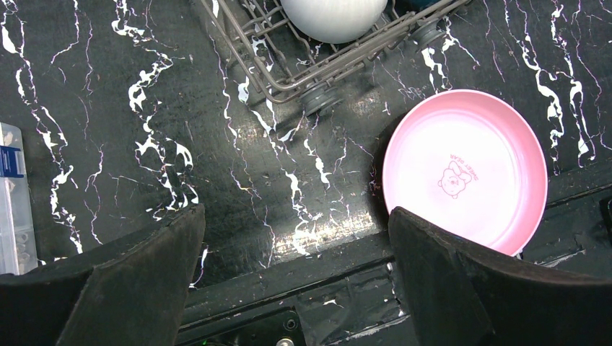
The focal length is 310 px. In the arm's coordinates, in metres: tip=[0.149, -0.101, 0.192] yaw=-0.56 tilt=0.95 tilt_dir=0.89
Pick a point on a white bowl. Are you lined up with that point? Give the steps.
White bowl: pixel (334, 21)
Where the gripper would land if it went straight down: (269, 202)
Gap right in the picture ≈ 0.057 m
Gap up in the picture ≈ 0.176 m
Picture right, in the arm's axes = (cos(yaw), sin(yaw)) = (cos(-0.56), sin(-0.56)) = (0.847, -0.531)
Picture up, in the arm's axes = (-sin(yaw), cos(yaw)) = (0.531, 0.847)
Move = gap right × picture right + gap up × picture up = 0.057 × (0.847, -0.531) + 0.176 × (0.531, 0.847) = (0.142, 0.119) m
Goal = tip + move = (0.149, -0.101) + (0.142, 0.119) = (0.291, 0.018) m
Distance to move = √(0.142² + 0.119²) = 0.185 m
Lined up (within 0.02 m)? 0.185 ≥ 0.02, so no
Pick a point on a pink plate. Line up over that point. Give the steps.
Pink plate: pixel (464, 169)
Where the gripper would land if it went straight down: (269, 202)
Gap right in the picture ≈ 0.224 m
Gap up in the picture ≈ 0.039 m
Picture right, in the arm's axes = (cos(yaw), sin(yaw)) = (cos(-0.56), sin(-0.56)) = (0.847, -0.531)
Picture up, in the arm's axes = (-sin(yaw), cos(yaw)) = (0.531, 0.847)
Move = gap right × picture right + gap up × picture up = 0.224 × (0.847, -0.531) + 0.039 × (0.531, 0.847) = (0.210, -0.086) m
Goal = tip + move = (0.149, -0.101) + (0.210, -0.086) = (0.359, -0.187) m
Distance to move = √(0.210² + (-0.086)²) = 0.227 m
Lined up already (within 0.02 m)? 0.227 ≥ 0.02, so no
